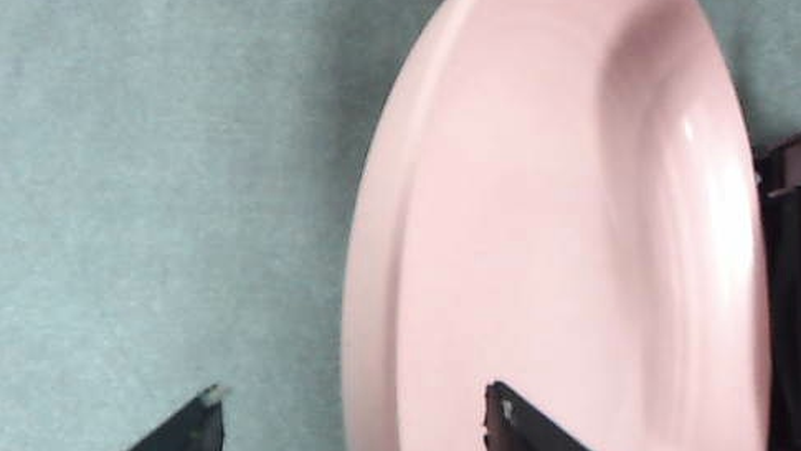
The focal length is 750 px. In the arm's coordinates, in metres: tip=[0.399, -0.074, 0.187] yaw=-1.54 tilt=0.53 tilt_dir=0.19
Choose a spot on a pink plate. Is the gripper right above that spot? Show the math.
Pink plate: at (557, 237)
Going straight down, the gripper lands at: (360, 409)
Error right in the picture ≈ 0.050 m
Error up in the picture ≈ 0.042 m
Picture right, in the arm's axes = (cos(yaw), sin(yaw)) = (cos(-1.54), sin(-1.54)) = (0.031, -1.000)
Picture up, in the arm's axes = (-sin(yaw), cos(yaw)) = (1.000, 0.031)
Move = error right × picture right + error up × picture up = 0.050 × (0.031, -1.000) + 0.042 × (1.000, 0.031) = (0.044, -0.049) m
Goal = tip + move = (0.399, -0.074) + (0.044, -0.049) = (0.443, -0.123) m
Distance to move = √(0.044² + (-0.049)²) = 0.066 m
Lined up (within 0.02 m)? 0.066 ≥ 0.02, so no
